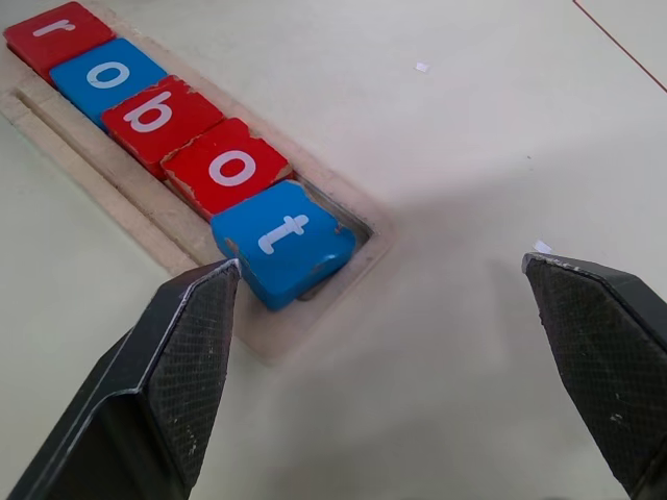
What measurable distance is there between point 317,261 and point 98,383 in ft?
0.209

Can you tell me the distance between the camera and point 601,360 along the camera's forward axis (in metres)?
0.072

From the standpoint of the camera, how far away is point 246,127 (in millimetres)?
137

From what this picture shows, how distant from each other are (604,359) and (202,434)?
7.3 cm

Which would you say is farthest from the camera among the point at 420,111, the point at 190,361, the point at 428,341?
the point at 420,111

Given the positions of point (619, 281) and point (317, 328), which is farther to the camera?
point (317, 328)

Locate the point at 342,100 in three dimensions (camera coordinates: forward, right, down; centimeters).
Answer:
(15.6, 0.5, -5.7)

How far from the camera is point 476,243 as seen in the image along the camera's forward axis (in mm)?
127

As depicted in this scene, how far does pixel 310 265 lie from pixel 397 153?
0.057 meters

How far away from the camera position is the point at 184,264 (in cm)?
11.9

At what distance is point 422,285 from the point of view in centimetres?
12.0

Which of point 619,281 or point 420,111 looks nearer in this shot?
point 619,281

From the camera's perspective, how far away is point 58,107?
0.466ft

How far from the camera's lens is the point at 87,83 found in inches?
5.63

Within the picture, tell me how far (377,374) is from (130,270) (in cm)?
7.7

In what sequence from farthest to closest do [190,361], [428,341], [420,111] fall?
[420,111] → [428,341] → [190,361]

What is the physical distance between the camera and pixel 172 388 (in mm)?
64

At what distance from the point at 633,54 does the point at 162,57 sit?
0.198 metres

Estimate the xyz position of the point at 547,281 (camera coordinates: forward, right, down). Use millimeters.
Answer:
(94, 51, 7)

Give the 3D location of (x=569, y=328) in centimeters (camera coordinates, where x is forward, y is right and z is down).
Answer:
(8.3, 4.9, 1.6)

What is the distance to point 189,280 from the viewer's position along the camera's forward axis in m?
0.079

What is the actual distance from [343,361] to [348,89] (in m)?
0.105

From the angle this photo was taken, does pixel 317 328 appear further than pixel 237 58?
No
